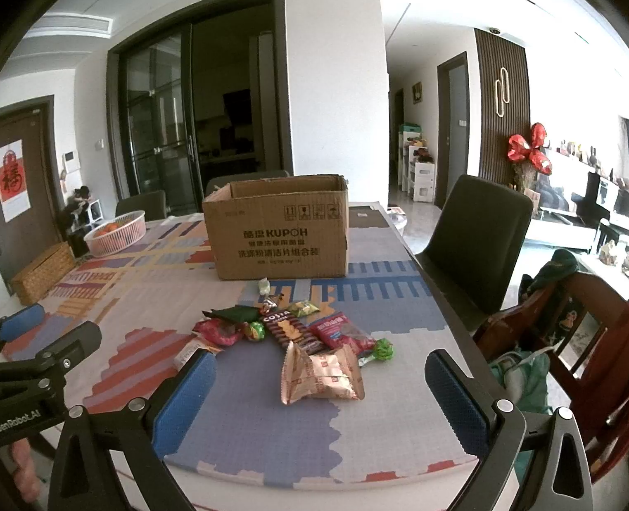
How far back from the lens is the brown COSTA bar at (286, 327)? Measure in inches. 12.3 in
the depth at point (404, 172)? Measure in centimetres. 392.8 cm
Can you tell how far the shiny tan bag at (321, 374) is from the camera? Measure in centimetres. 22.0 cm
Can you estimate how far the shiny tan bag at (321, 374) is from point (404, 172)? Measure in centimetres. 426.8 cm
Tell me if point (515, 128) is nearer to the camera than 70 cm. no
